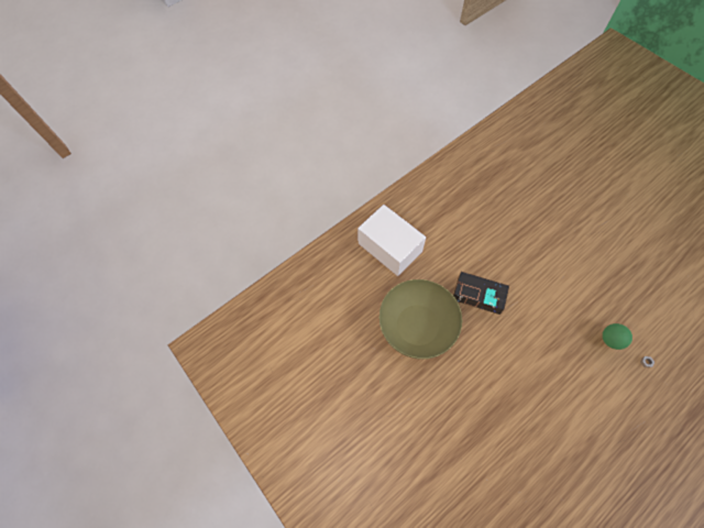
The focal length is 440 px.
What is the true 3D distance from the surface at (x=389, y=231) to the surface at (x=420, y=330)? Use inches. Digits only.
7.1
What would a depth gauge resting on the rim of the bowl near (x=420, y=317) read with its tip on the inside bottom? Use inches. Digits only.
1.6
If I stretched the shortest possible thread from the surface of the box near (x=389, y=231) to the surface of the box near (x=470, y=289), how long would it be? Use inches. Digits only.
3.2
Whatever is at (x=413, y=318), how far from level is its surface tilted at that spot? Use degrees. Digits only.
0
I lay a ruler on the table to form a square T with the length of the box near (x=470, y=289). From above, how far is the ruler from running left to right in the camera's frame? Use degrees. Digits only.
67
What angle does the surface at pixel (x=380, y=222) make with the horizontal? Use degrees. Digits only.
0
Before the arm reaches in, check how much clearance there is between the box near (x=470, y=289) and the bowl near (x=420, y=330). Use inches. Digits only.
0.5
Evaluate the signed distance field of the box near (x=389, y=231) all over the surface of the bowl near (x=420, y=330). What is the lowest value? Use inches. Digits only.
1.2
